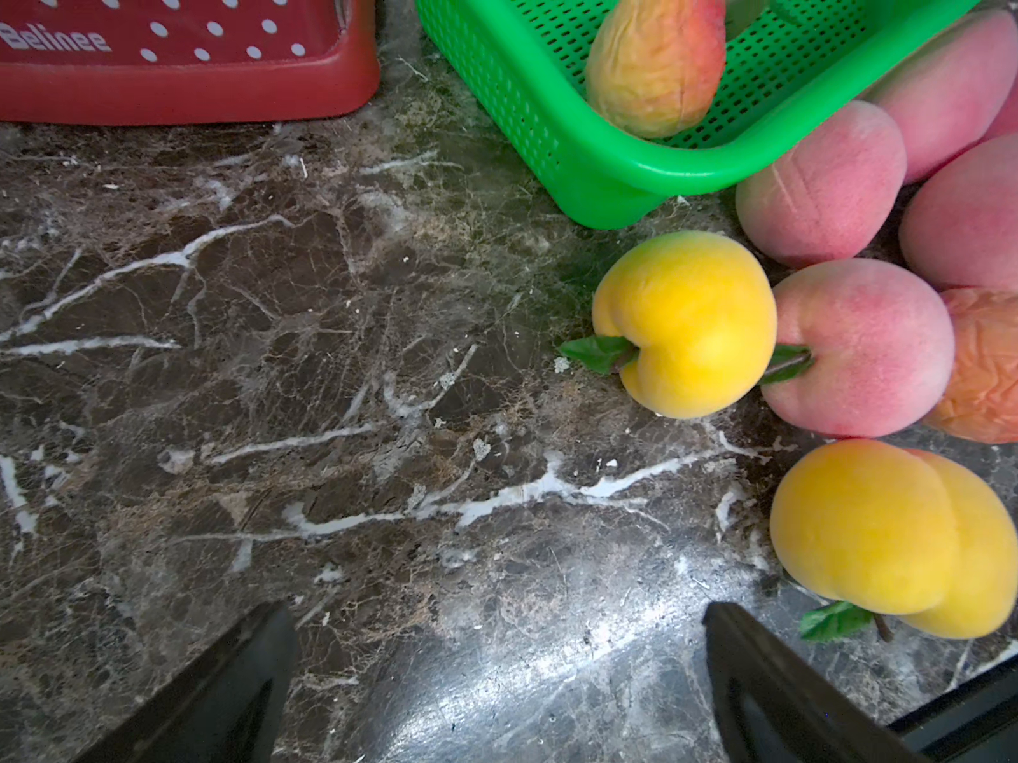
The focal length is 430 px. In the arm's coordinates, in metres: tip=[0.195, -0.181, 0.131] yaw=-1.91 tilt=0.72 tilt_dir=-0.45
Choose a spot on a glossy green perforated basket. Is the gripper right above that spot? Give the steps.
Glossy green perforated basket: pixel (515, 46)
Going straight down, the gripper lands at: (472, 548)
Offset right in the image ≈ 0.010 m
Offset up in the image ≈ 0.179 m
Image right, in the arm's axes = (cos(yaw), sin(yaw)) = (cos(-1.91), sin(-1.91)) = (-0.333, -0.943)
Image up, in the arm's axes = (-sin(yaw), cos(yaw)) = (0.943, -0.333)
Move = offset right · image right + offset up · image up = 0.010 · (-0.333, -0.943) + 0.179 · (0.943, -0.333) = (0.165, -0.069) m
Target = tip + move = (0.195, -0.181) + (0.165, -0.069) = (0.360, -0.250) m
Distance to move = √(0.165² + (-0.069)²) = 0.179 m
Lined up (within 0.02 m)? 0.179 ≥ 0.02, so no
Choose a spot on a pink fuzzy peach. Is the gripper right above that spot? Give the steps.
Pink fuzzy peach: pixel (867, 316)
Going straight down, the gripper lands at: (472, 548)
Offset right in the image ≈ 0.166 m
Offset up in the image ≈ 0.095 m
Image right, in the arm's axes = (cos(yaw), sin(yaw)) = (cos(-1.91), sin(-1.91)) = (-0.333, -0.943)
Image up, in the arm's axes = (-sin(yaw), cos(yaw)) = (0.943, -0.333)
Move = offset right · image right + offset up · image up = 0.166 · (-0.333, -0.943) + 0.095 · (0.943, -0.333) = (0.034, -0.188) m
Target = tip + move = (0.195, -0.181) + (0.034, -0.188) = (0.229, -0.369) m
Distance to move = √(0.034² + (-0.188)²) = 0.191 m
Lined up (within 0.02 m)? 0.191 ≥ 0.02, so no
